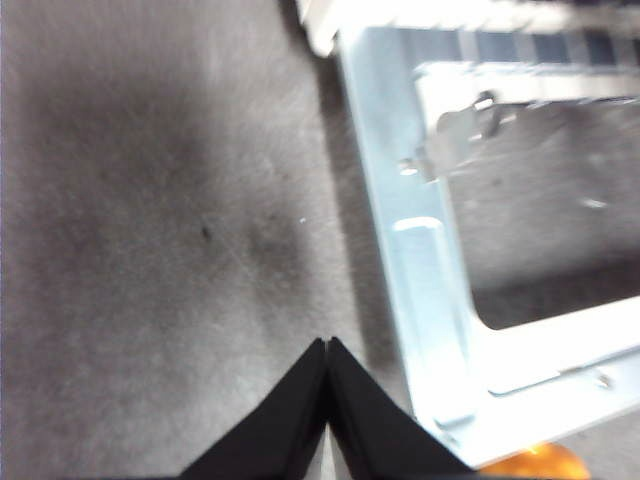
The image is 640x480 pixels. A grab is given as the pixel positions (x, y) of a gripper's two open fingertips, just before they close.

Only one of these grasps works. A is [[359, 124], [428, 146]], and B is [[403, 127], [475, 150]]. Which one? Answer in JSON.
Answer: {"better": "B", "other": "finger_hits_object"}

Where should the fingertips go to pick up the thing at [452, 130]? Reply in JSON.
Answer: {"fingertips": [[382, 122], [494, 166]]}

